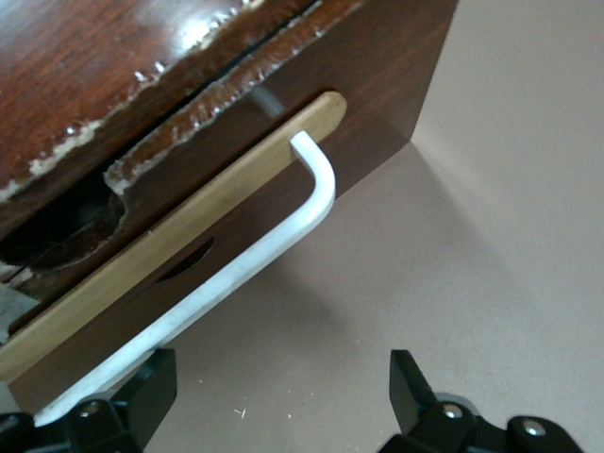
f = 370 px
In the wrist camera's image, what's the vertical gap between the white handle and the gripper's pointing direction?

up: 2.2 in

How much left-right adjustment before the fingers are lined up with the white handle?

left: 0.2 in

